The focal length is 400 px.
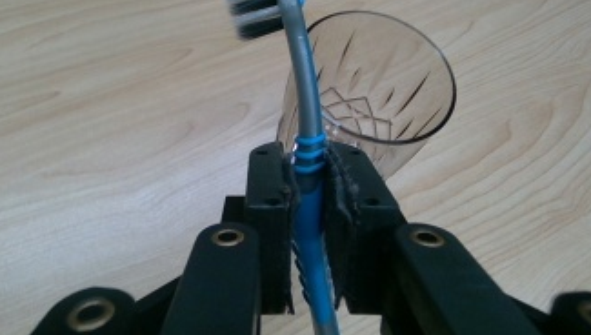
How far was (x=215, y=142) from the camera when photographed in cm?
26.5

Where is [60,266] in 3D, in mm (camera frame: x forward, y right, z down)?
(212, -131, 56)

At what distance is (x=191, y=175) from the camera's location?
0.825 ft

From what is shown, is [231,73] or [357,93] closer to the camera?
[357,93]

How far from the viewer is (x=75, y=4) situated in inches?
11.54

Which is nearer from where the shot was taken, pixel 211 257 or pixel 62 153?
pixel 211 257

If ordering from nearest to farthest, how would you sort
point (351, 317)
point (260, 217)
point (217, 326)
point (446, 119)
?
point (217, 326) < point (260, 217) < point (446, 119) < point (351, 317)

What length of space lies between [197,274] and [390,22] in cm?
18.1

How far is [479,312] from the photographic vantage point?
0.06 metres

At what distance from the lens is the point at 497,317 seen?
55 mm

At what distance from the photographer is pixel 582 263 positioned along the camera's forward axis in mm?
282

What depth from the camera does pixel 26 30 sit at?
0.898 ft

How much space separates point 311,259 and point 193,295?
4.6cm

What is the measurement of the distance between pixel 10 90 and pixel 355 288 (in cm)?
27.8

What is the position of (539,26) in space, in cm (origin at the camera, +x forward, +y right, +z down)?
(38.8, 23.2, -13.5)

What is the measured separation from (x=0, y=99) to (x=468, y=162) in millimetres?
331

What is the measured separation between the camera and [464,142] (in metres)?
0.31

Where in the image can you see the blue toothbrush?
[308,117]
